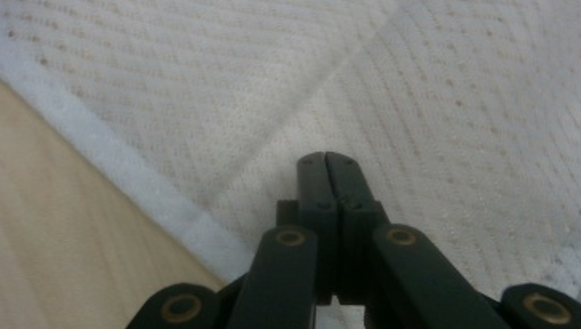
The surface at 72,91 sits 11.8 centimeters from the camera.
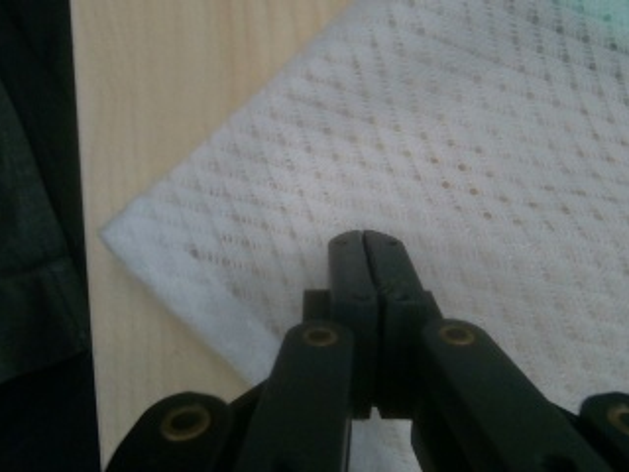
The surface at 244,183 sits 10.3 centimeters from the camera.
